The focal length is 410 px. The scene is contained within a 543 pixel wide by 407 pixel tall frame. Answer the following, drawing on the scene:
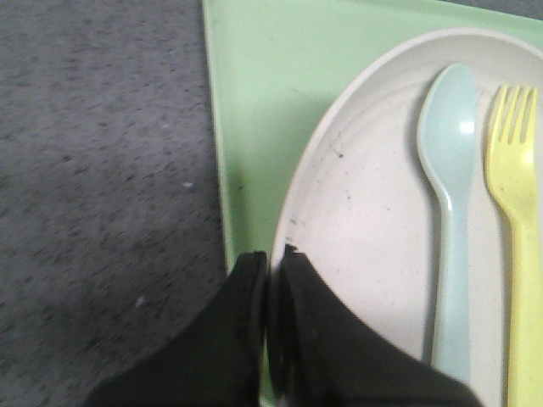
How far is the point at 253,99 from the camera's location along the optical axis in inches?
10.31

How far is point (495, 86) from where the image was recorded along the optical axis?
185 mm

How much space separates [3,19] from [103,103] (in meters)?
0.068

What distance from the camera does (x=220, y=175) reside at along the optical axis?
8.88 inches

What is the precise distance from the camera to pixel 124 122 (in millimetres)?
227

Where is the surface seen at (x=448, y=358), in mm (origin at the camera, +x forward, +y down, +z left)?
(167, 69, -70)

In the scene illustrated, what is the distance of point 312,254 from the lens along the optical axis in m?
0.144

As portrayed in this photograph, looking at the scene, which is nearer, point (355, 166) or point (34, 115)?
point (355, 166)

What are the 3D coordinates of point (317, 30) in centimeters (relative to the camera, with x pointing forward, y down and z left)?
(30.1, -11.1, -3.3)

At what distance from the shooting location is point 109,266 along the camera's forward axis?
20.1 cm

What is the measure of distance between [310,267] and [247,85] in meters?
0.179

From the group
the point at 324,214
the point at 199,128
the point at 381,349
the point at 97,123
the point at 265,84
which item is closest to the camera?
the point at 381,349

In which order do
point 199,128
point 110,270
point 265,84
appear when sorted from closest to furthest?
1. point 110,270
2. point 199,128
3. point 265,84

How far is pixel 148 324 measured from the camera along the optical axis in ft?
0.652

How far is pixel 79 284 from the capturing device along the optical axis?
0.194 m

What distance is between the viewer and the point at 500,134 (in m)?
0.185

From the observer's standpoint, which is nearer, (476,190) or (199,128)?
(476,190)

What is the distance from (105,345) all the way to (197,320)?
13.1 centimetres

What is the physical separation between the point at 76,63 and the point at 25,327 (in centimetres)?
13.7

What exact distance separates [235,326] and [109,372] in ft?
0.454

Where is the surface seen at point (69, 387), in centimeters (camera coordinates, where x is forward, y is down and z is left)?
(17.9, 8.7, 8.6)

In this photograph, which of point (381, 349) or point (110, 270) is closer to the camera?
point (381, 349)

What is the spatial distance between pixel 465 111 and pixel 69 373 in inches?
7.96
